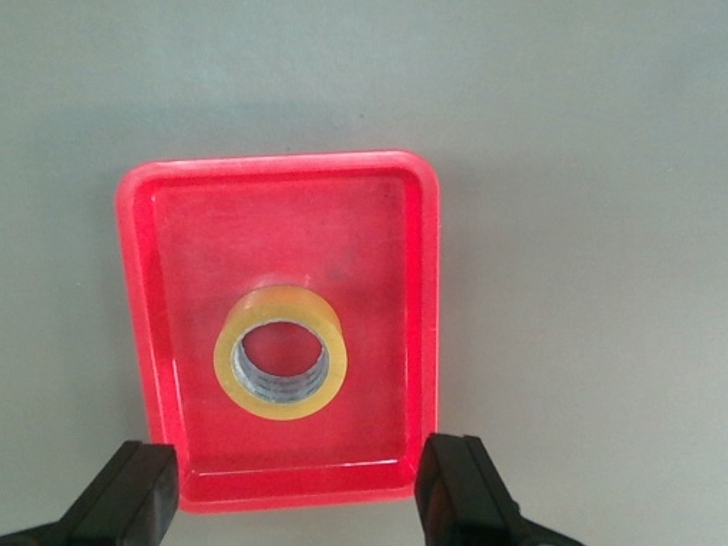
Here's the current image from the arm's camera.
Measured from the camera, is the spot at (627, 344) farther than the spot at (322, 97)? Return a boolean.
True
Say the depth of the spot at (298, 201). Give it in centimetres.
47.9 cm.
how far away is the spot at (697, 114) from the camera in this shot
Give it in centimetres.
49.4 cm.
